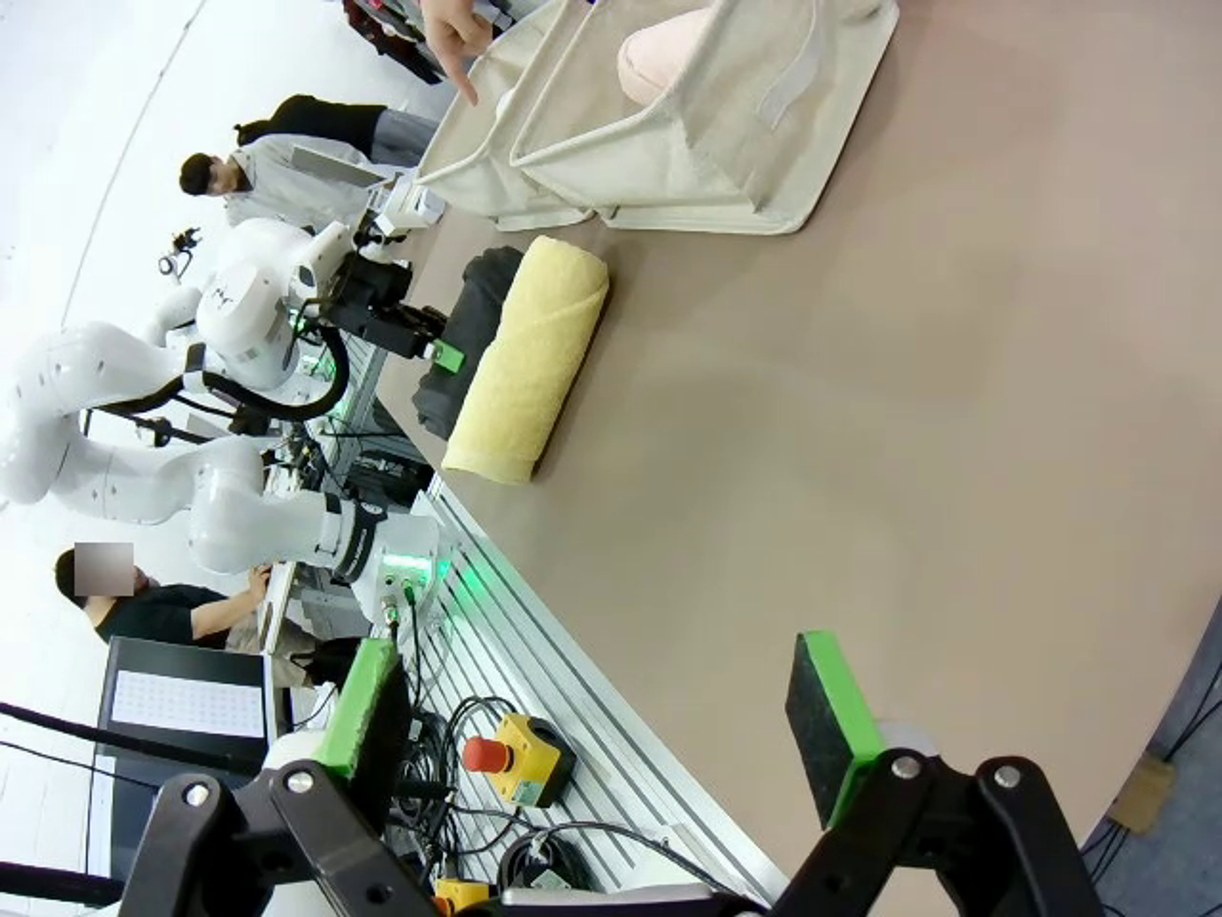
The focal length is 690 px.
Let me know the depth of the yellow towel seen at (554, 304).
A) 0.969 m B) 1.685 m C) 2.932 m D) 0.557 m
D
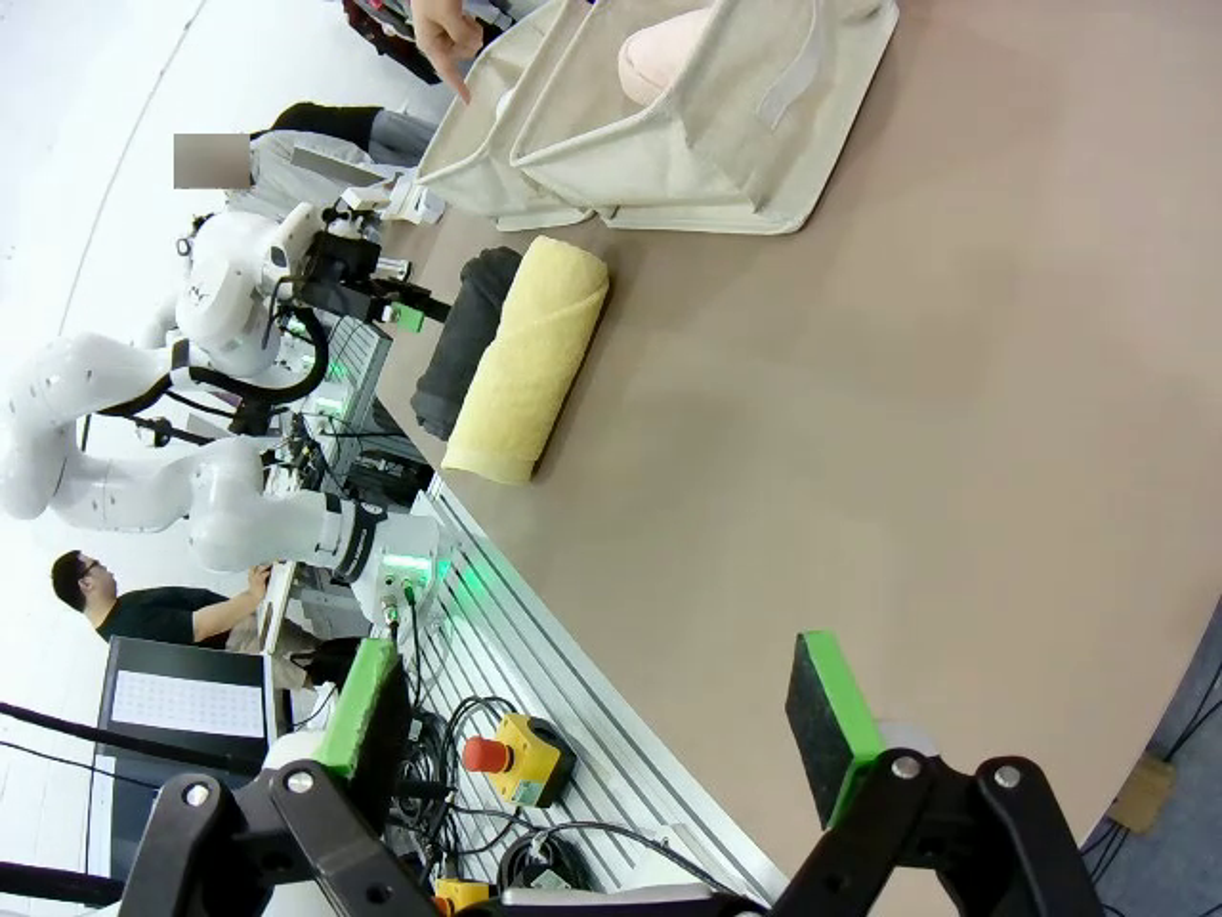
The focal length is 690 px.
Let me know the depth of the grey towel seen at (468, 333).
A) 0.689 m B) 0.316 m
A
